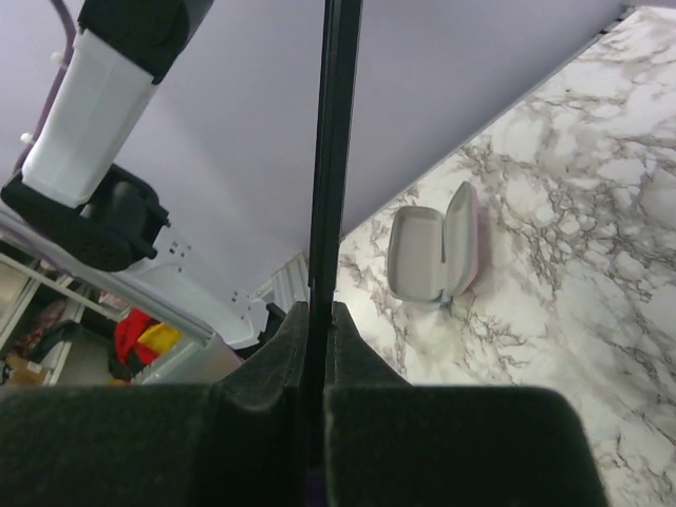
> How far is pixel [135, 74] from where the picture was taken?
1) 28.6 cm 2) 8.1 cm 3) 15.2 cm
1) 28.6 cm
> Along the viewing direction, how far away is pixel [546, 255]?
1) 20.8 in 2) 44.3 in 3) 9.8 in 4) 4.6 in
1) 20.8 in
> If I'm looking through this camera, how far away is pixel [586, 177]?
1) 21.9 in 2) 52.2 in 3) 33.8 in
1) 21.9 in
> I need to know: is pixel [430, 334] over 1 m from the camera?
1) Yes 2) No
2) No
